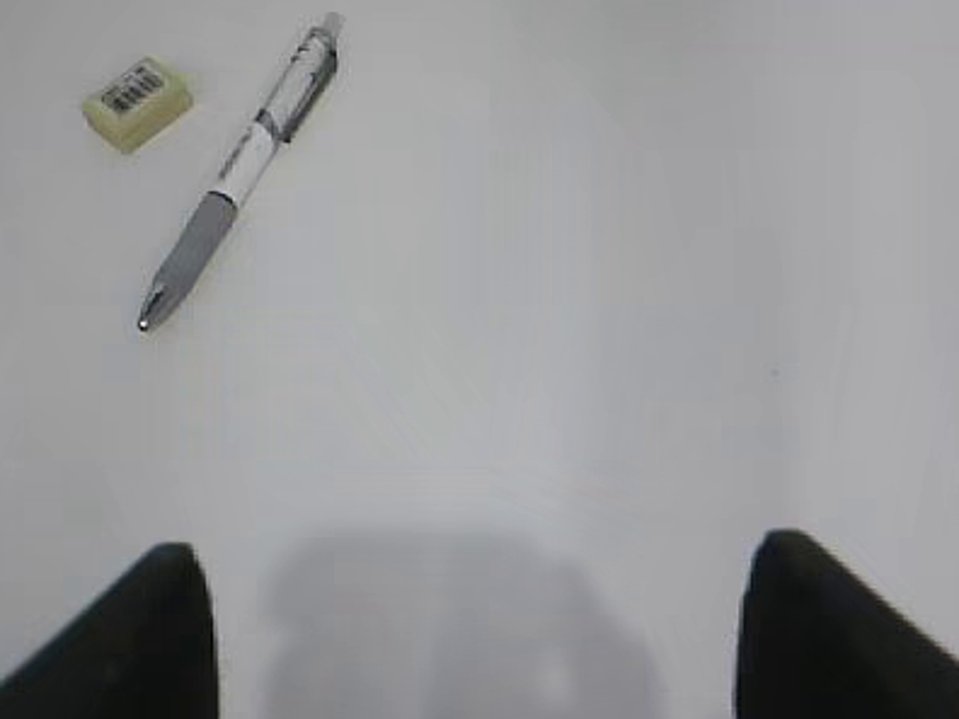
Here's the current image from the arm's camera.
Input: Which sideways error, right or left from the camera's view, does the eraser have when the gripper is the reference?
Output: Left
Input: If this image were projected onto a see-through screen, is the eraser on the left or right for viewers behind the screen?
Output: Right
